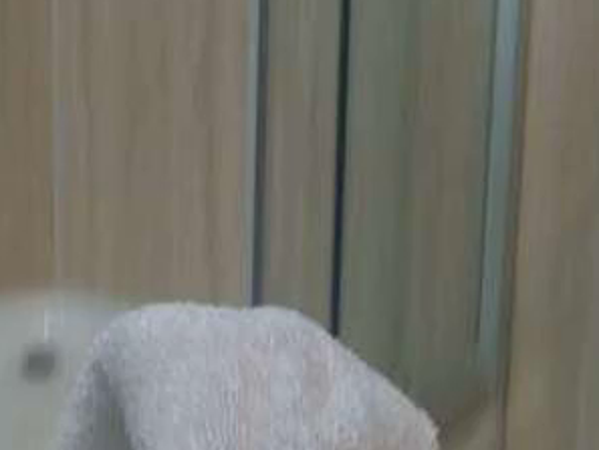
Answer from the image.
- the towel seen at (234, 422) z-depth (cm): 19
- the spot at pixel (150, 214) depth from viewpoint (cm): 113
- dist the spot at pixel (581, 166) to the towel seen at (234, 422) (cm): 73
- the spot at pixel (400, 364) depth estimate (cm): 67
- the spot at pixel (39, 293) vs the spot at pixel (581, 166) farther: spot at pixel (39, 293)
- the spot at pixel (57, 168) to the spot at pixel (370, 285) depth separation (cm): 62
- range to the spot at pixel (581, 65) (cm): 82
